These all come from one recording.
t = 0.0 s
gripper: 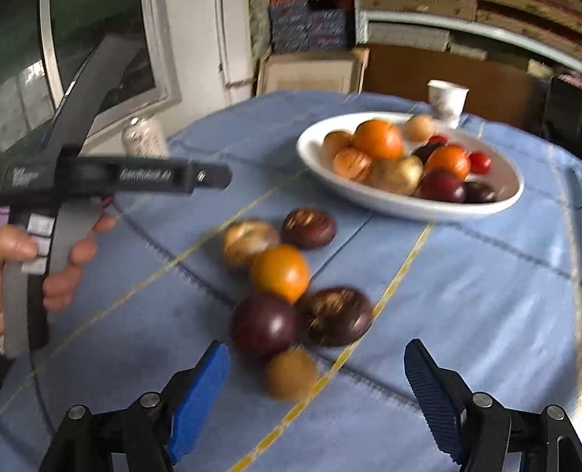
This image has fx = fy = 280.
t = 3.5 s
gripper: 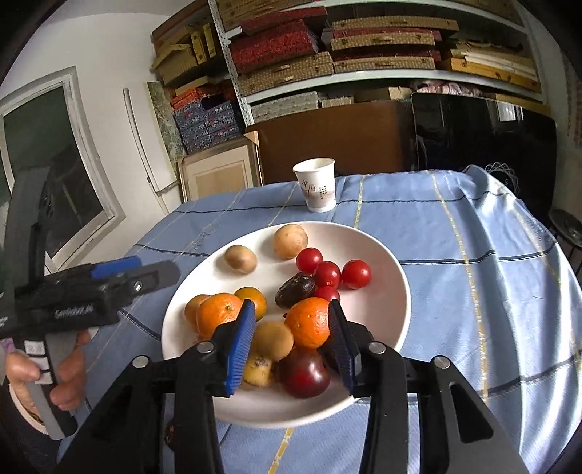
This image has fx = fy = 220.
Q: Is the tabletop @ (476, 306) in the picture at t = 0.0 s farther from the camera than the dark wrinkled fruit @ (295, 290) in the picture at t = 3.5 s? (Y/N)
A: N.
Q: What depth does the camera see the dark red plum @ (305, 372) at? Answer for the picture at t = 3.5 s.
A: 13.7 cm.
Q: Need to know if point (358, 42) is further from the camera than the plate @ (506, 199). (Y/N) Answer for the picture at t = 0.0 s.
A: Y.
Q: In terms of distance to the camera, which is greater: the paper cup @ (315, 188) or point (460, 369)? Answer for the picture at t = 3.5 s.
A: The paper cup @ (315, 188).
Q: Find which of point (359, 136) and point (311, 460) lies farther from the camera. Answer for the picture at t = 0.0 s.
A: Point (359, 136).
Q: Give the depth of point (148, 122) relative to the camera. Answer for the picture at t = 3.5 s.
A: 112.2 cm.
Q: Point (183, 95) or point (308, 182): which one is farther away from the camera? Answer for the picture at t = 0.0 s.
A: Point (183, 95).
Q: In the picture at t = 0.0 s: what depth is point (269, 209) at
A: 26.7 cm.
